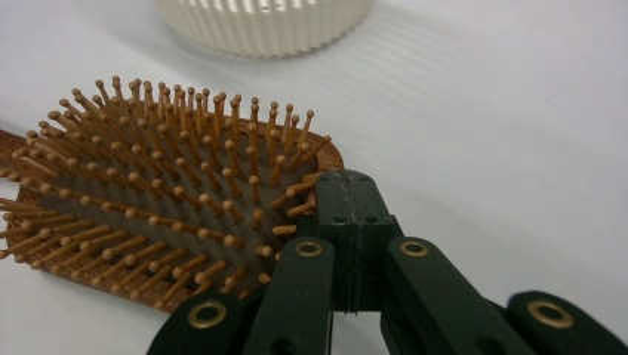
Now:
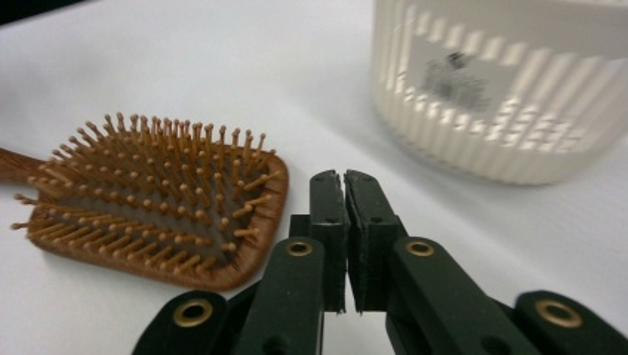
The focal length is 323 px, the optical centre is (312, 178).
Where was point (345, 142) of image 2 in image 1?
[125, 47]
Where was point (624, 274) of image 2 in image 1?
[354, 118]
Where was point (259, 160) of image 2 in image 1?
moved
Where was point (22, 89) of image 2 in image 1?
out of view
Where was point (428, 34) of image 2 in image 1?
out of view
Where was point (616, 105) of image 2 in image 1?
out of view
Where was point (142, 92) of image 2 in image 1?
out of view
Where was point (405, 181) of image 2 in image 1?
[175, 73]
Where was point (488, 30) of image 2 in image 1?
out of view
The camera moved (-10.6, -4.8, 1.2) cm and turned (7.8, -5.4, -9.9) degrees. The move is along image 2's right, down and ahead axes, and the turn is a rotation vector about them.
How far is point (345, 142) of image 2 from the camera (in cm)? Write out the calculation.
In image 1: (125, 47)
Lens distortion: small
Without the rotation = (125, 47) rotated by (-7.8, 5.4, 9.9) degrees = (190, 76)
Disparity in x = 190 − 345 = -155 px
Pixels from centre = 190 − 312 = -122 px
Depth = (focal length × move right − pixels from centre × move ahead) / disparity = (323 × (-10.6) − (-122) × 1.2) / (-155) = (-3423.8 − (-146.4)) / (-155) = -3277.4 / (-155) = 21.1 cm
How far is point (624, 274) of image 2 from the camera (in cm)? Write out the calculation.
In image 1: (354, 118)
Lens distortion: small
Without the rotation = (354, 118) rotated by (-7.8, 5.4, 9.9) degrees = (391, 173)
Disparity in x = 391 − 624 = -233 px
Pixels from centre = 391 − 312 = 79 px
Depth = (focal length × move right − pixels from centre × move ahead) / disparity = (323 × (-10.6) − 79 × 1.2) / (-233) = (-3423.8 − 94.8) / (-233) = -3518.6 / (-233) = 15.1 cm
